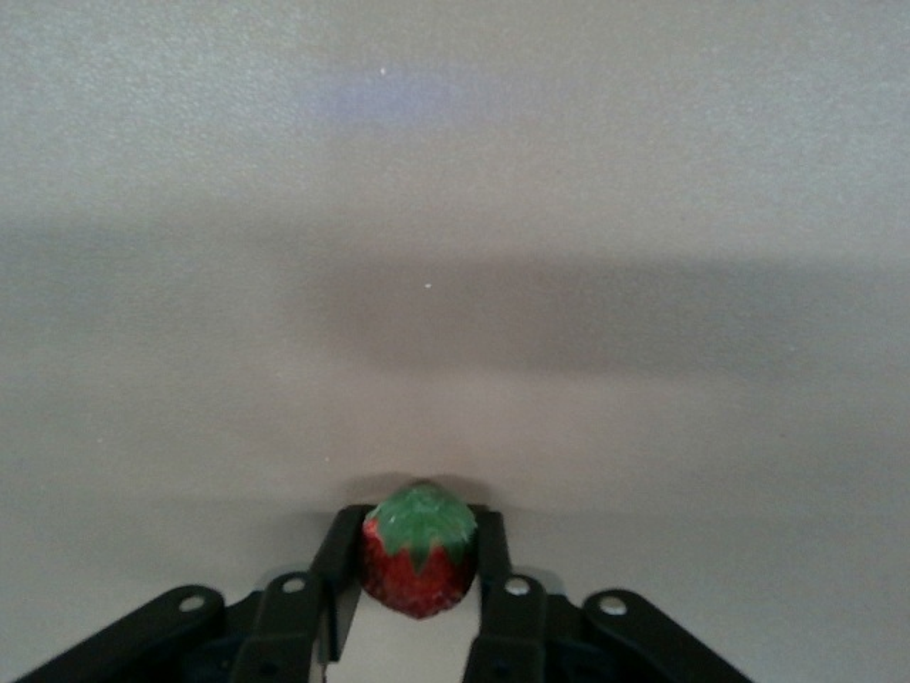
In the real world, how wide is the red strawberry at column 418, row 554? 3 centimeters
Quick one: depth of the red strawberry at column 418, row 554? 14 centimeters
